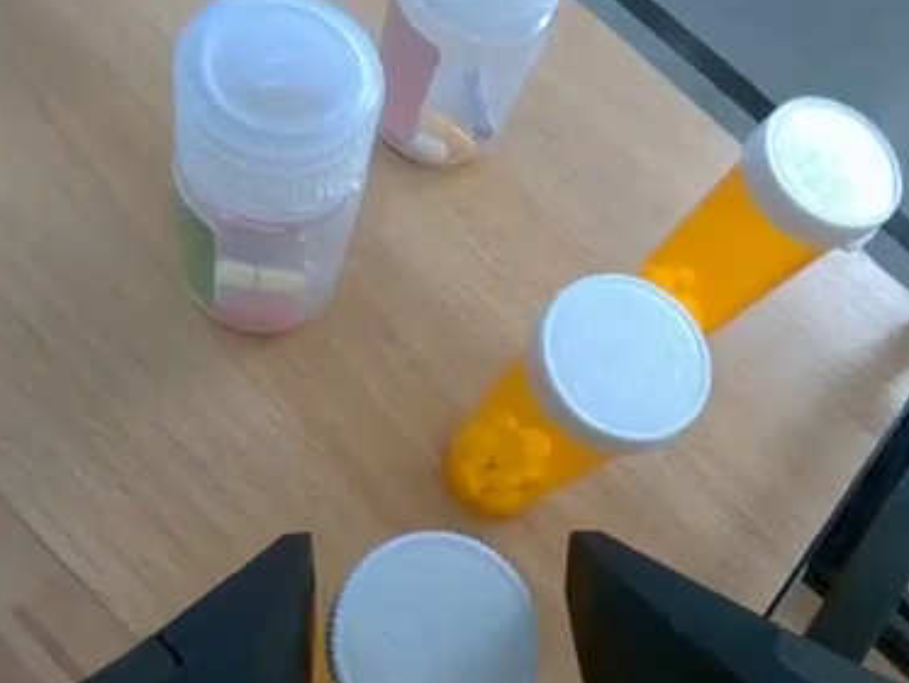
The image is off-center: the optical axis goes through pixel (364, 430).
Question: The camera defines the axes x forward, y left, z up. What's the position of the small orange white-capped medicine bottle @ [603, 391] relative to it in cm?
Answer: 11.1, -3.1, 0.5

